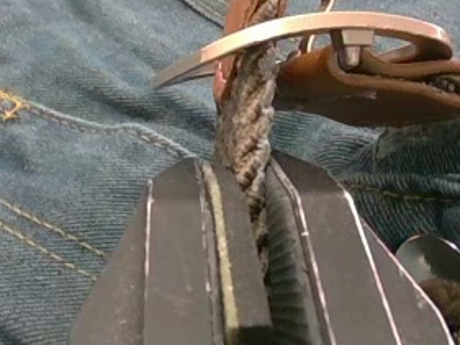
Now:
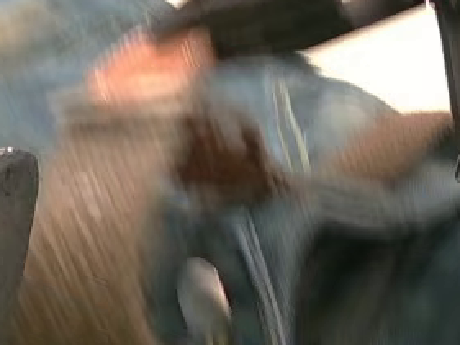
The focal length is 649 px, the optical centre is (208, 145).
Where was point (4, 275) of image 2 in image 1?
on the gripper
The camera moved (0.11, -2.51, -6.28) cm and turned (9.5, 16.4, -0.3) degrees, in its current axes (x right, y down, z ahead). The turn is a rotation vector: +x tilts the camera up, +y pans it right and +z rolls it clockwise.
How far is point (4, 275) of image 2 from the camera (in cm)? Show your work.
In image 1: it moves with the camera, so can't triangulate
Depth by eye ≈ 8.4 cm
